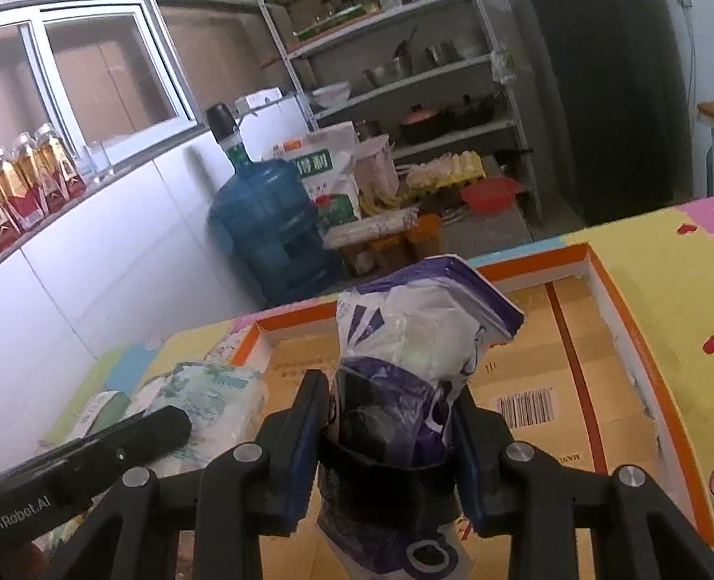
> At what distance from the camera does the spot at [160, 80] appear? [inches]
40.1 inches.
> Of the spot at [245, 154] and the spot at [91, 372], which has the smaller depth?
The spot at [91, 372].
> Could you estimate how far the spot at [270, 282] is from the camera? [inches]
43.1 inches.
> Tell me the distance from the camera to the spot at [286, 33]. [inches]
67.6 inches.
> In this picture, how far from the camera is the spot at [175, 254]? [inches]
34.1 inches.
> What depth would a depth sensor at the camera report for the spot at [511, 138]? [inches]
69.6 inches.
